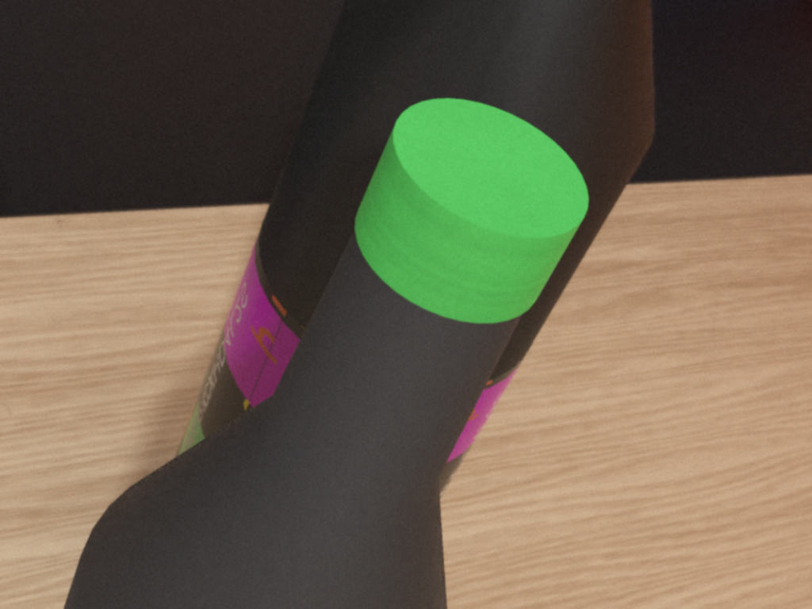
line length the surface at <436, 550> to the surface at <440, 582> (centimeters):
1
sensor-to-surface at <627, 437> distance (centimeters):
62
distance from the surface at <496, 426> to the surface at <627, 437> (centimeters):
7
direct distance the surface at <316, 296>–the surface at <152, 91> (centimeters):
67
the surface at <416, 411> depth value (centimeters):
20
distance camera to the surface at <496, 426> (centimeters):
60
